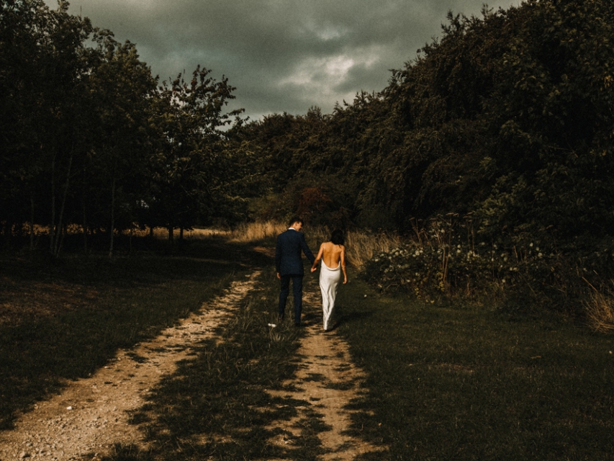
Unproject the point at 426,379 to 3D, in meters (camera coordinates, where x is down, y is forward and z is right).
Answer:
(1.86, 6.93, 1.50)

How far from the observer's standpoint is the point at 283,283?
11.1m

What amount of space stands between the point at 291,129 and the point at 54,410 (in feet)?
184

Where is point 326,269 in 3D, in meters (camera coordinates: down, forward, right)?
(0.77, 10.80, 0.38)

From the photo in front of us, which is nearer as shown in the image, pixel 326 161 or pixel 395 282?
pixel 395 282

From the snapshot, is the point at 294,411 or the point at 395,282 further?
the point at 395,282

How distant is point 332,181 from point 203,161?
13108mm

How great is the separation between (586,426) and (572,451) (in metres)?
0.68

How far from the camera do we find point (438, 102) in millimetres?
23705

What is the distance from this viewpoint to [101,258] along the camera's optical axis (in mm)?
23075

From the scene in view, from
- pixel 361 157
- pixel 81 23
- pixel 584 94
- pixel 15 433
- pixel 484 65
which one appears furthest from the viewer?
pixel 361 157

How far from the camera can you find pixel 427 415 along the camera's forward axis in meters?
5.61

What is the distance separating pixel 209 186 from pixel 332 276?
16.9 metres

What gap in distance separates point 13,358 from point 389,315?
24.2 ft

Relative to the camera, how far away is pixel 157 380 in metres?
6.86

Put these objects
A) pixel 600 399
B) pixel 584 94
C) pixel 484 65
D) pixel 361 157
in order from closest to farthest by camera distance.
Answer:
1. pixel 600 399
2. pixel 584 94
3. pixel 484 65
4. pixel 361 157

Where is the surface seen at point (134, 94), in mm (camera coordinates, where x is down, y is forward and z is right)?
(-5235, 21180, -6602)

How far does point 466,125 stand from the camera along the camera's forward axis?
2316cm

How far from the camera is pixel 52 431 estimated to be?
16.6 ft

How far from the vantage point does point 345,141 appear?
45.8m

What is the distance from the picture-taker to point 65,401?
5926 mm

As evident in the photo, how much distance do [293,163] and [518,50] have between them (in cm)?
3934

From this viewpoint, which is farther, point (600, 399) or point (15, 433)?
point (600, 399)
